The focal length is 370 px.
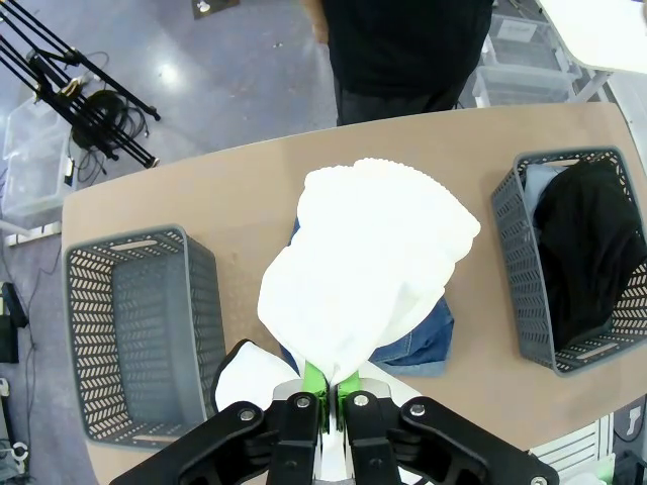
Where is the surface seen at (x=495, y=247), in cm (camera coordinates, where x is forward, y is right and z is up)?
(53.5, 27.4, -0.5)

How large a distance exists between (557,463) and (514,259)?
517 mm

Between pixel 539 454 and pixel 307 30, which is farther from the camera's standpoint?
pixel 307 30

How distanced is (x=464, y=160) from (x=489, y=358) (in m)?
0.321

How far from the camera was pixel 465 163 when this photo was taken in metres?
0.564

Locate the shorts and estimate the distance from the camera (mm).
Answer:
(423,337), 471 mm

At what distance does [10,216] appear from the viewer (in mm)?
1555

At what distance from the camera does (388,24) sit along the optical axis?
19.67 inches

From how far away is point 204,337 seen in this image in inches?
18.22

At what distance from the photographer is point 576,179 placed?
40.0 cm

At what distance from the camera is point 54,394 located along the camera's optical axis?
1387 mm

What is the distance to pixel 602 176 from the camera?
387 millimetres

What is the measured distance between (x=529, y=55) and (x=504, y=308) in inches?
67.33

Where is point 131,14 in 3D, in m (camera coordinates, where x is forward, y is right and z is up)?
(1.844, -1.257, 1.512)

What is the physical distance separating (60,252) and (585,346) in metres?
2.049

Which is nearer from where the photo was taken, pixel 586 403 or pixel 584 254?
pixel 584 254

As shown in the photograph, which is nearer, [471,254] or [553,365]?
[553,365]

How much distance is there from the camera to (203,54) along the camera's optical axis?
5.566 feet
